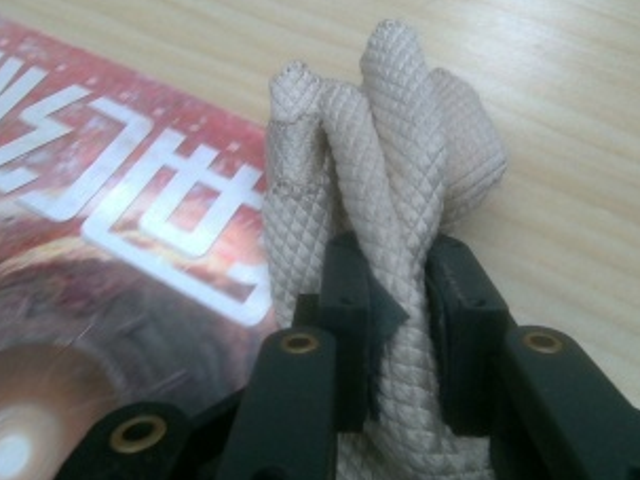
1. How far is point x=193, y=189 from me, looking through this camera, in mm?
135
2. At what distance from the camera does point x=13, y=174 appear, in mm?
141
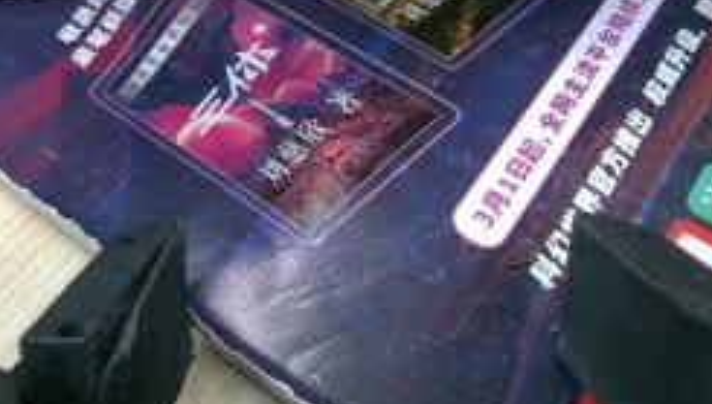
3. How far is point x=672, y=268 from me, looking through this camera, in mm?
75
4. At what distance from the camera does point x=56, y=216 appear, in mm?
114
